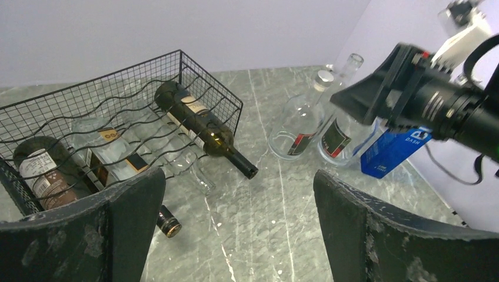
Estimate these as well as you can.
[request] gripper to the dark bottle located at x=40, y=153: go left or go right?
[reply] left
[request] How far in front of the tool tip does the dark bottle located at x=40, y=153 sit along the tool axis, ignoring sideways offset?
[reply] 5.9 inches
